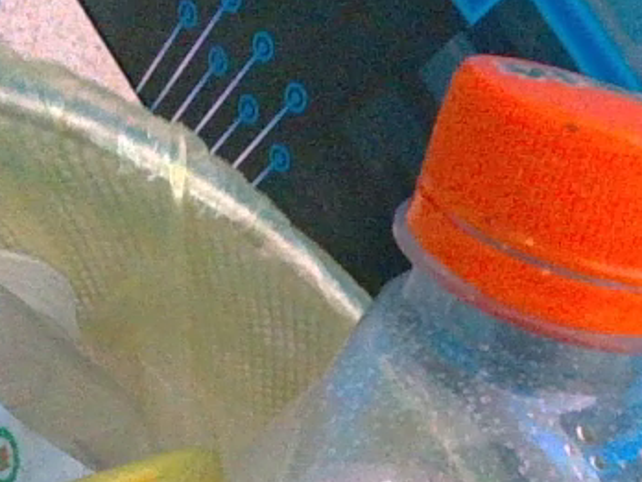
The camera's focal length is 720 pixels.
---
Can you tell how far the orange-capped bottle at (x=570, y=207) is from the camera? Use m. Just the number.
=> 0.07
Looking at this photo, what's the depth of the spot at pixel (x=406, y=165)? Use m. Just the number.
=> 0.39
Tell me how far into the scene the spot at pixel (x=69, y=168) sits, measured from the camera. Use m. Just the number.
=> 0.17
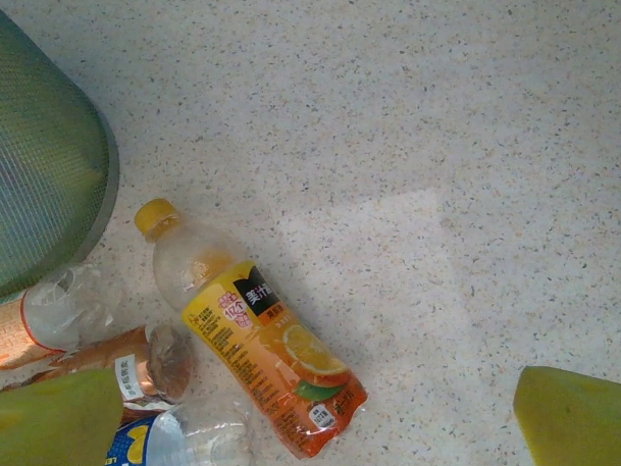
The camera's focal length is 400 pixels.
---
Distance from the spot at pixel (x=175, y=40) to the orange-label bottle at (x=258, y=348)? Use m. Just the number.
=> 0.29
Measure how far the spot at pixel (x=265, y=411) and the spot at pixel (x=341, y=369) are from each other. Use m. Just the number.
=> 0.05
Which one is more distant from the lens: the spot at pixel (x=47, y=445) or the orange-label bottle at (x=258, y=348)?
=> orange-label bottle at (x=258, y=348)
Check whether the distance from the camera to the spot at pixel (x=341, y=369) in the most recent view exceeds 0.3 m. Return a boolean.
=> false
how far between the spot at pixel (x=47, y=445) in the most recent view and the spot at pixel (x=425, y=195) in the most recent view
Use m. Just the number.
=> 0.29
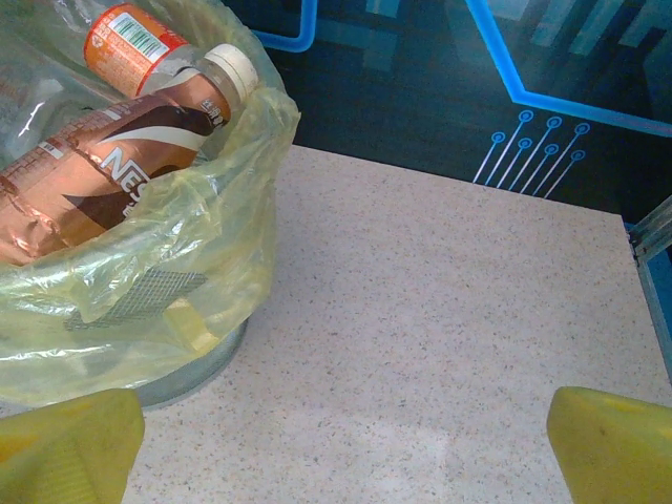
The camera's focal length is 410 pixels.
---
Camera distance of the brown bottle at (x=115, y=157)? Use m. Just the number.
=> 0.19
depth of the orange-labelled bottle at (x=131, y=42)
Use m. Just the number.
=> 0.25
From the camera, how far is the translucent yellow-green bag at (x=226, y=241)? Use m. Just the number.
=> 0.22
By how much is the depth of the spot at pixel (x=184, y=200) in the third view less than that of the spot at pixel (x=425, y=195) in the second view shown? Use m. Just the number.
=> 0.14
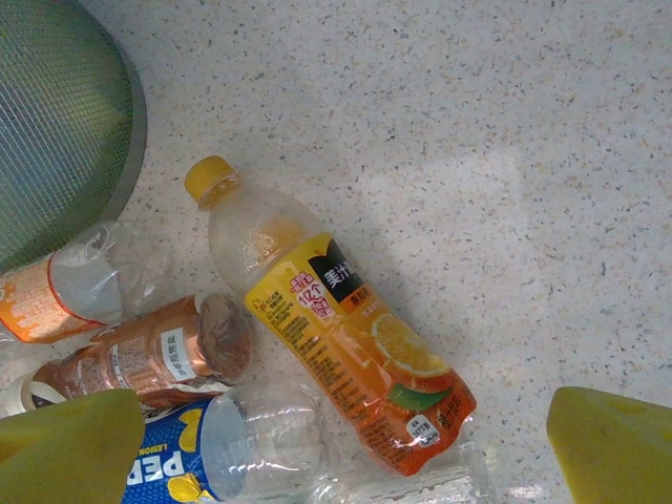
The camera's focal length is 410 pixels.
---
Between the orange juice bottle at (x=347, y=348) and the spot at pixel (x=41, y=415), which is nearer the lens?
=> spot at pixel (x=41, y=415)
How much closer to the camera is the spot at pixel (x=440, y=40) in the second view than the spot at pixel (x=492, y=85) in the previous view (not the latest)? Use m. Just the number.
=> 0.15
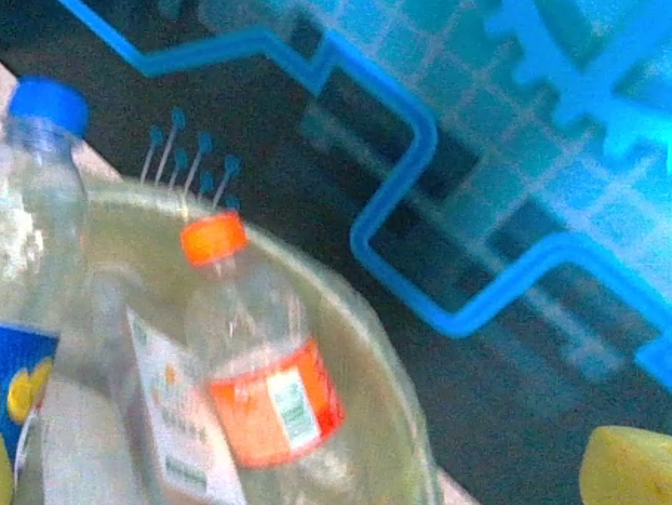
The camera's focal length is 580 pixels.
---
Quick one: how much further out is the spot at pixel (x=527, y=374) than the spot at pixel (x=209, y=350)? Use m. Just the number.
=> 0.22
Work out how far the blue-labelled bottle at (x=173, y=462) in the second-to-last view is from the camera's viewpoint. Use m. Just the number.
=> 0.21
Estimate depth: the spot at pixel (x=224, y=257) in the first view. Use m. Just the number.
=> 0.18
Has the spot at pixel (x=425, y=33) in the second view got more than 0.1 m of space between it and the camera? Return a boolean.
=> true
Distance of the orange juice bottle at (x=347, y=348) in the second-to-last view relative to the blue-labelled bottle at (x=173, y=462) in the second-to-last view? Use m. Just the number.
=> 0.11
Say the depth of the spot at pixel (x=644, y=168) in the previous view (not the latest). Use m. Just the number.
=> 0.24
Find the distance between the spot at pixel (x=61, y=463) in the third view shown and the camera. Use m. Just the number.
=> 0.07
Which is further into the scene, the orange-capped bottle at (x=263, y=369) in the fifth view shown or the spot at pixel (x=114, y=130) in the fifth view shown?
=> spot at pixel (x=114, y=130) in the fifth view shown
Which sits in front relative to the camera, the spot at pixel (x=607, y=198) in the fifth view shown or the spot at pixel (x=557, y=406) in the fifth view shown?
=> spot at pixel (x=607, y=198) in the fifth view shown
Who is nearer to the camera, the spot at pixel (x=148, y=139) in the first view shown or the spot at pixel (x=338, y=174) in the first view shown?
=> spot at pixel (x=148, y=139) in the first view shown
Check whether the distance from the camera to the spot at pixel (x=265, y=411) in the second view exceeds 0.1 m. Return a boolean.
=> true
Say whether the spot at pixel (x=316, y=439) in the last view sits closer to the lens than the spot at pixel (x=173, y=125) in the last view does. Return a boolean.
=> true
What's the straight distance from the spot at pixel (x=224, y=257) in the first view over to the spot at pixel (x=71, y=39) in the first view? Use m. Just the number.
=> 0.40
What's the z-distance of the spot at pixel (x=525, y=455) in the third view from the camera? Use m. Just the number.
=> 0.41
